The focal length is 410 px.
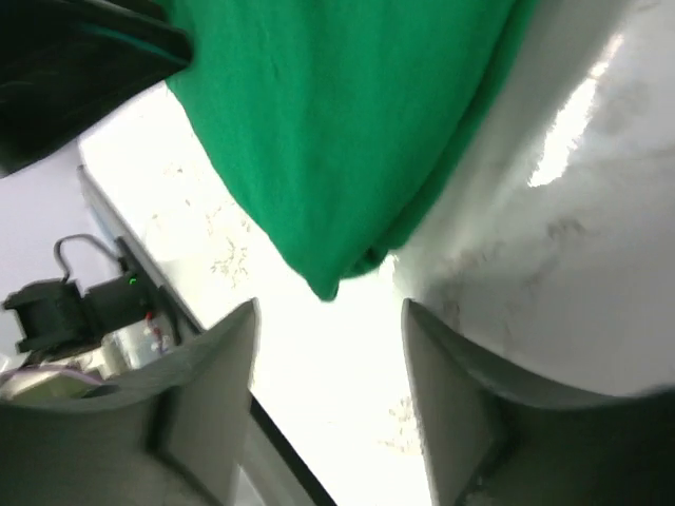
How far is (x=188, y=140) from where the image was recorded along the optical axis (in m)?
0.272

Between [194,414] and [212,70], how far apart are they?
135 mm

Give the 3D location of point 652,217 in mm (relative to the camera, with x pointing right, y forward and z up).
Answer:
(68, 87, 8)

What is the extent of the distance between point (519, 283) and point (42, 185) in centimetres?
78.2

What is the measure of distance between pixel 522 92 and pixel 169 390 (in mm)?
102

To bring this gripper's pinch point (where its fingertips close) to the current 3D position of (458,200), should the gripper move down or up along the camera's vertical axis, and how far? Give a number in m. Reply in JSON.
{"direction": "up", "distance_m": 0.037}

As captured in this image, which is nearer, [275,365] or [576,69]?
[576,69]

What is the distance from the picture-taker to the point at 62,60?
0.143m

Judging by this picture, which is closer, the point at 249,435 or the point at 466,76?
the point at 466,76

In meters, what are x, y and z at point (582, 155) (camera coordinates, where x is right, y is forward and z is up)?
(0.057, 0.094, 0.023)

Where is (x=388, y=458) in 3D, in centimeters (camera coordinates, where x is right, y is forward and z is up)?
(2.7, 20.6, -10.3)

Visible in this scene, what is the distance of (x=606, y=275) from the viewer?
9.8 centimetres

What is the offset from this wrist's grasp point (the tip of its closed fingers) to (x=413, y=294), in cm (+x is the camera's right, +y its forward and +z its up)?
(3.1, 0.4, 0.6)

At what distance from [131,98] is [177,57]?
25mm

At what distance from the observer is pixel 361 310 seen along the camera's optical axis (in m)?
0.183

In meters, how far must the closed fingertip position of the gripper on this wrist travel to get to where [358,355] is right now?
0.057

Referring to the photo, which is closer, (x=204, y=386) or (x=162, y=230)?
(x=204, y=386)

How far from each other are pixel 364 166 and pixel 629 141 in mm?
66

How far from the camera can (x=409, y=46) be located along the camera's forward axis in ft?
0.338

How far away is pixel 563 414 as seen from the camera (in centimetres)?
4.5

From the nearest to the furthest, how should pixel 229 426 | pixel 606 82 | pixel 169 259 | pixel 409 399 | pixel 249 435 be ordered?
1. pixel 606 82
2. pixel 229 426
3. pixel 409 399
4. pixel 249 435
5. pixel 169 259

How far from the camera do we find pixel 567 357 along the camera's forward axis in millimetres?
113

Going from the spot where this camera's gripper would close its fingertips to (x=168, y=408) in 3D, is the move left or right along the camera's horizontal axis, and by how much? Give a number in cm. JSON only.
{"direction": "left", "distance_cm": 2.6}

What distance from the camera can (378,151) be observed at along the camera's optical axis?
0.119 m

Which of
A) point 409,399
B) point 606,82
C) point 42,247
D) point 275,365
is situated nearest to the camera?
point 606,82

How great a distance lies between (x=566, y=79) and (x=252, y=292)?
0.721 ft

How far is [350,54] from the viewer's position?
11.5 cm
